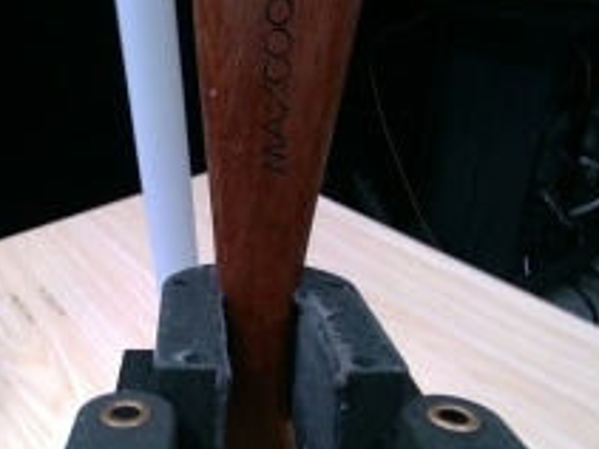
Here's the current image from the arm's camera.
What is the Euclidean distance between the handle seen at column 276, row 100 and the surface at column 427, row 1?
roughly 134 cm
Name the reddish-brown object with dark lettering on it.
a wooden utensil handle
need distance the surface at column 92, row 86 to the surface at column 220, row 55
roughly 111 cm
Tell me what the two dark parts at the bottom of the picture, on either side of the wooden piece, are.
gripper jaws
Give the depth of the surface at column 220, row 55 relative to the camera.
roughly 7 cm
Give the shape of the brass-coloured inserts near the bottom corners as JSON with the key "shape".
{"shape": "ring"}
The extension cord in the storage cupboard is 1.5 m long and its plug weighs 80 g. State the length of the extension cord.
1.5 m
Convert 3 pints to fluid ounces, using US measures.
48 fluid ounces
